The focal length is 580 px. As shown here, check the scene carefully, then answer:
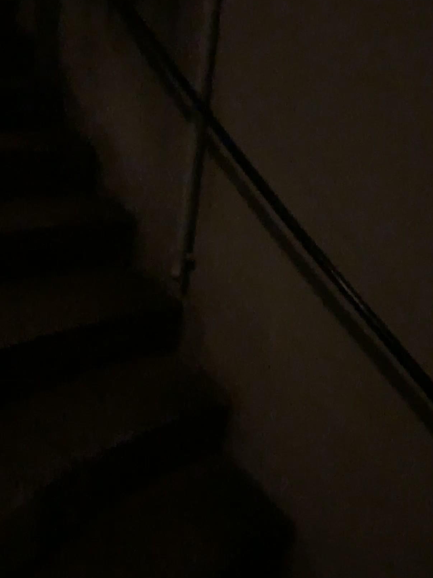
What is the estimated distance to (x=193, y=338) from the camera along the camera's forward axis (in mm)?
1817

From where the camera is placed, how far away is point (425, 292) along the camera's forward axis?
1.13 metres

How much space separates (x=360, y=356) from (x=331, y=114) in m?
0.53

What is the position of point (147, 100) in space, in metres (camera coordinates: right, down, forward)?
(-0.22, -0.60, 1.85)

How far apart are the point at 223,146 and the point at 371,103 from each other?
505 millimetres

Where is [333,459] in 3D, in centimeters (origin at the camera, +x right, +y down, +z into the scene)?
(28, 40, 137)

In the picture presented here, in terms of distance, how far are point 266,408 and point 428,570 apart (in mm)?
537

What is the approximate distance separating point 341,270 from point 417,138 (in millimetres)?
323

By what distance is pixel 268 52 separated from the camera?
4.54 ft

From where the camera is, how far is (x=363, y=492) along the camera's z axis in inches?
51.5

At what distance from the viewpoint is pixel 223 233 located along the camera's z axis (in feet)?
5.37

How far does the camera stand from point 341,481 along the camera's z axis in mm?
1360

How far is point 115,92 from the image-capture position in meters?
2.00

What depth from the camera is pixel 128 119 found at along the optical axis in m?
1.96

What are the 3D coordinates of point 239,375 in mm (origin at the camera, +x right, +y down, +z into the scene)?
(64, 246, 1644)

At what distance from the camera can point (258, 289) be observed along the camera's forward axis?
154 centimetres
